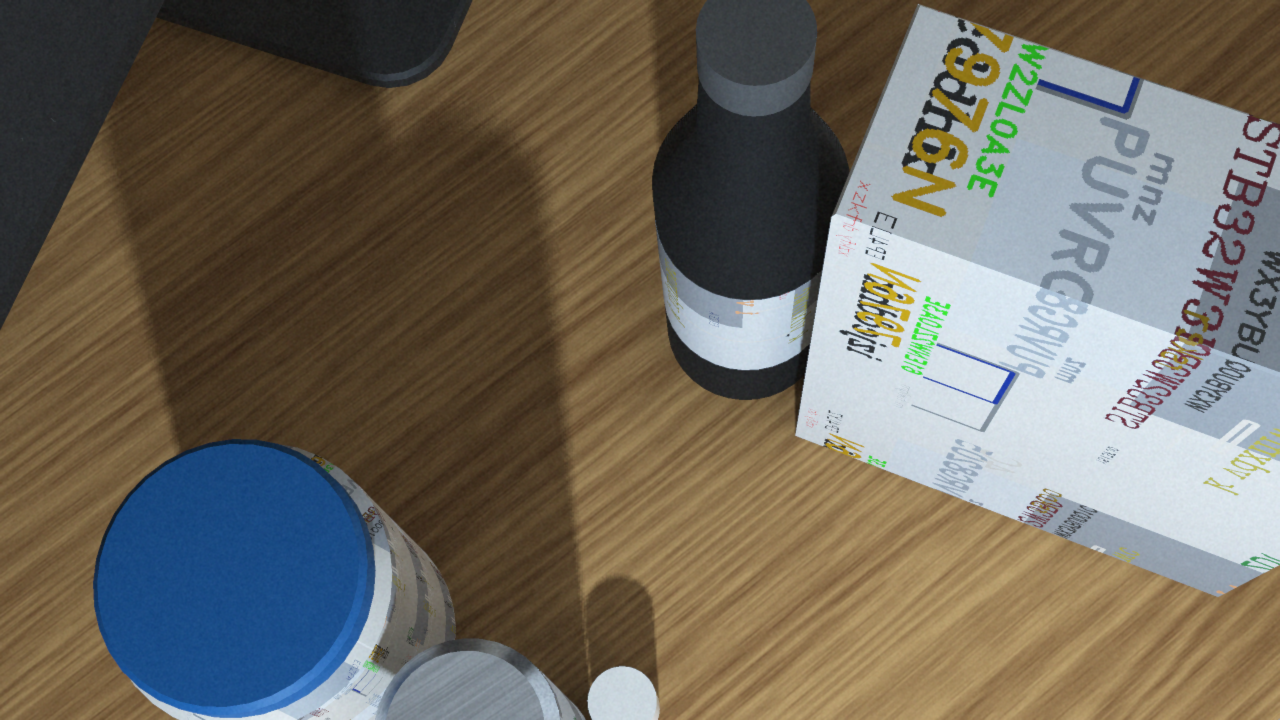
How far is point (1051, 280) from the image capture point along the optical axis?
388 millimetres

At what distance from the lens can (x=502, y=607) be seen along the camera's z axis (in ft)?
1.94

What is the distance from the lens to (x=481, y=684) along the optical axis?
450 mm

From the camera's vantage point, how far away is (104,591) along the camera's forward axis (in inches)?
17.88

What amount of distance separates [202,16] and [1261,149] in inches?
17.05

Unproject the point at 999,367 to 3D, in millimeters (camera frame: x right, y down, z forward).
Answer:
(100, 2, 448)

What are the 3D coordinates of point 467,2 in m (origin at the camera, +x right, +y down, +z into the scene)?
(-0.071, -0.146, 0.657)

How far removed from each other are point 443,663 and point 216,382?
8.49 inches

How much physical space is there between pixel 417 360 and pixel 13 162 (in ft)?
0.54

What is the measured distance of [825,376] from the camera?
20.45 inches

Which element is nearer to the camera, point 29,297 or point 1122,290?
point 1122,290

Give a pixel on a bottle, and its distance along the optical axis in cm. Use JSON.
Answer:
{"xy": [747, 201], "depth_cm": 45.2}

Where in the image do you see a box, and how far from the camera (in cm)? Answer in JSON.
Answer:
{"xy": [1060, 303], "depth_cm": 39.0}

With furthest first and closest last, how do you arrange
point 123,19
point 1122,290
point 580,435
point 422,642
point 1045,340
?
point 580,435 → point 123,19 → point 422,642 → point 1045,340 → point 1122,290

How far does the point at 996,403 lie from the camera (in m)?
0.48

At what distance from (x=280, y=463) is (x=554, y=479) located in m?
0.16

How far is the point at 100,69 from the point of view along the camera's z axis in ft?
1.83

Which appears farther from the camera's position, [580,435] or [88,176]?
[88,176]

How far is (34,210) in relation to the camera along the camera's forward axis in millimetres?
546
